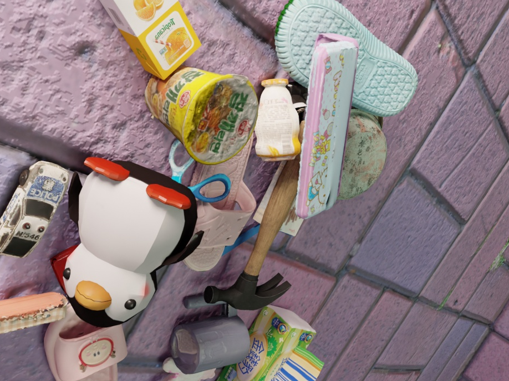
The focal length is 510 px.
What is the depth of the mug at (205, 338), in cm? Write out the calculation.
Edge pixels: (200, 293), (200, 372)
True size across the view ≈ 12.8 cm
Apparent size = 372 − 293 = 79 px
Depth = focal length × true size ÷ apparent size = 510 × 12.8 ÷ 79 = 82.6 cm
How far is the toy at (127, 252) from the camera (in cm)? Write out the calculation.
Edge pixels: (104, 158), (104, 328)
True size across the view ≈ 19.5 cm
Apparent size = 328 − 158 = 170 px
Depth = focal length × true size ÷ apparent size = 510 × 19.5 ÷ 170 = 58.5 cm
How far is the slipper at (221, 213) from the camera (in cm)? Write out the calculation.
Edge pixels: (253, 135), (192, 269)
True size across the view ≈ 20.4 cm
Apparent size = √((253 − 192)² + (269 − 135)²) = 147 px
Depth = focal length × true size ÷ apparent size = 510 × 20.4 ÷ 147 = 70.8 cm
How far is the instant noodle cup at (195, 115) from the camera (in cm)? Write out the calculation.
Edge pixels: (146, 104), (258, 104)
True size across the view ≈ 12.5 cm
Apparent size = 258 − 146 = 112 px
Depth = focal length × true size ÷ apparent size = 510 × 12.5 ÷ 112 = 56.9 cm
